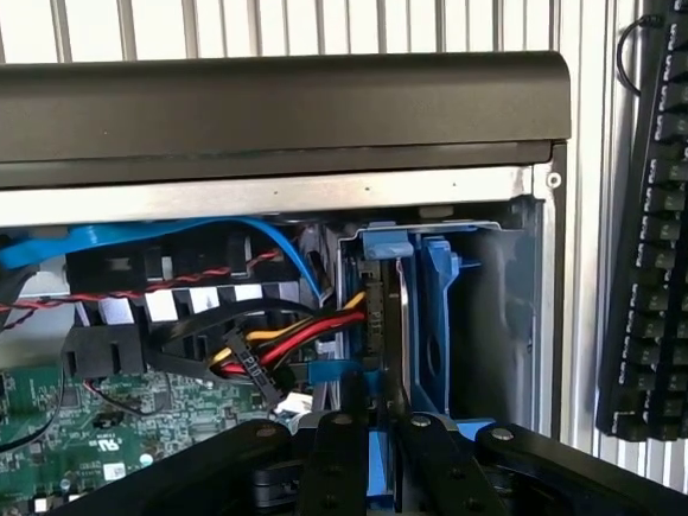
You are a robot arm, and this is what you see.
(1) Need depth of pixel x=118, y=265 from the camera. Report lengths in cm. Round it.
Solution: About 21cm
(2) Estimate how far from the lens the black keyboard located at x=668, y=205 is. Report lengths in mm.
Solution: About 307mm
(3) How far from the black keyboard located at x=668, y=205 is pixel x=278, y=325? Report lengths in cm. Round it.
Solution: About 27cm
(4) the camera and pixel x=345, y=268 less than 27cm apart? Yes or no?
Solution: Yes
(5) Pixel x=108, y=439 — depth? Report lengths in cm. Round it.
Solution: About 30cm
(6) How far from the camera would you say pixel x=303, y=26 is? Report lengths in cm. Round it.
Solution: About 30cm
